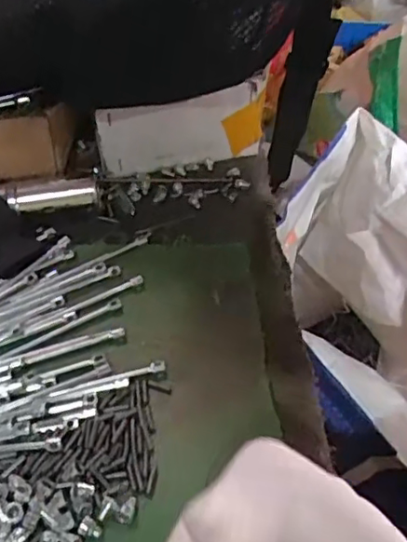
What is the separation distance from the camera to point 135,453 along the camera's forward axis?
0.284 m

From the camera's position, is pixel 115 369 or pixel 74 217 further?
pixel 74 217

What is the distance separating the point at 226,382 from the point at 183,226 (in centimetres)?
11.9

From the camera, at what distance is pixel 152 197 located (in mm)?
413

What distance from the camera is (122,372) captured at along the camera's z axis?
0.310 m

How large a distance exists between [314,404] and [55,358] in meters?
0.137

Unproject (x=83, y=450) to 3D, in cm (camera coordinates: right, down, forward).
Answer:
(-5.6, 8.3, 28.2)

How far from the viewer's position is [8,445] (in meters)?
0.282

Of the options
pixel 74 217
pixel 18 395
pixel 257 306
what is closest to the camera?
pixel 18 395

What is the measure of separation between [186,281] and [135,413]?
0.088 meters

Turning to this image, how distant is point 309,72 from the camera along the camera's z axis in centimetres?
42.2

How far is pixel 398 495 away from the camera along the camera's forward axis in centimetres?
50.6

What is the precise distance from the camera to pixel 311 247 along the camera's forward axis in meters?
0.703

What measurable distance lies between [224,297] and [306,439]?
9.2cm

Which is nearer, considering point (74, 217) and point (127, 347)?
point (127, 347)

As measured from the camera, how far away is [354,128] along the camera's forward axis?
0.565 meters

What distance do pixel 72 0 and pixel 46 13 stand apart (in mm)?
21

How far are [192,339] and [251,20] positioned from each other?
0.202 m

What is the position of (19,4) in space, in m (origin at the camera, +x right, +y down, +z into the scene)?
(-0.117, -0.168, 0.348)

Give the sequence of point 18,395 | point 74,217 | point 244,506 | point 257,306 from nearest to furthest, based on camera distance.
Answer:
point 244,506 → point 18,395 → point 257,306 → point 74,217

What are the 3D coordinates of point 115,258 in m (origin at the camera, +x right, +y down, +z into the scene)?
(-0.054, -0.008, 0.357)

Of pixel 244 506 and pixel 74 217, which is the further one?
pixel 74 217

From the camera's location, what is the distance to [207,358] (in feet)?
1.047
